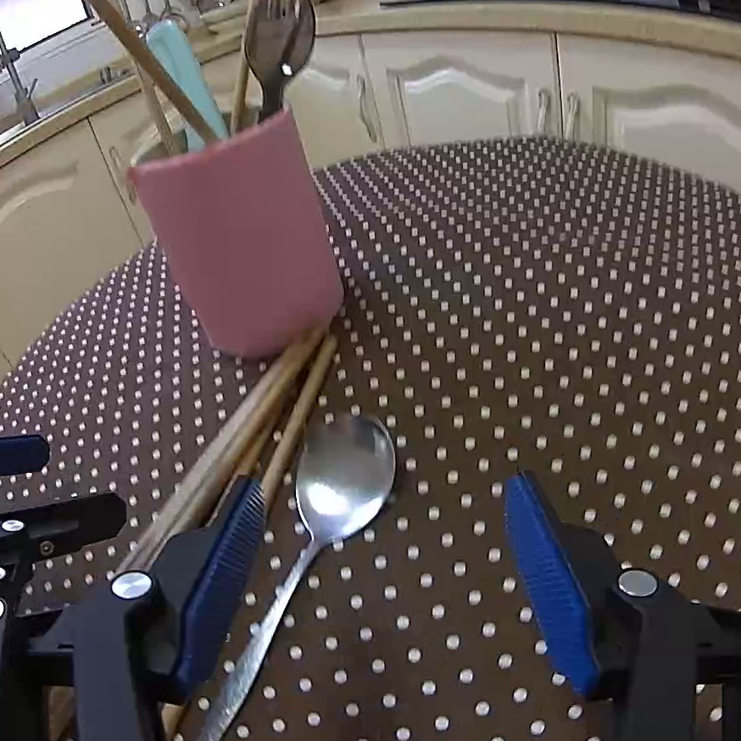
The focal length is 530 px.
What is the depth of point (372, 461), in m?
0.164
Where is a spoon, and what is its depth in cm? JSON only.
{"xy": [346, 472], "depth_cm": 16.2}
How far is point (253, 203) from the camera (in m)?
0.187
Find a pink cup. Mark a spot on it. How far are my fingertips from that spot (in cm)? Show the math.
Where the fingertips would meet: at (389, 499), depth ≈ 12.9 cm
Pink cup: at (237, 216), depth ≈ 18.7 cm
Ahead = object depth - fingertip depth = 18.7 - 12.9 = 5.8 cm
Right of the fingertips ≈ -5.6 cm
Down from the fingertips ≈ -8.8 cm
Total distance = √(ahead² + right² + down²) = √(5.8² + (-5.6)² + (-8.8)²) = 11.9 cm
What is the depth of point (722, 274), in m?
0.207
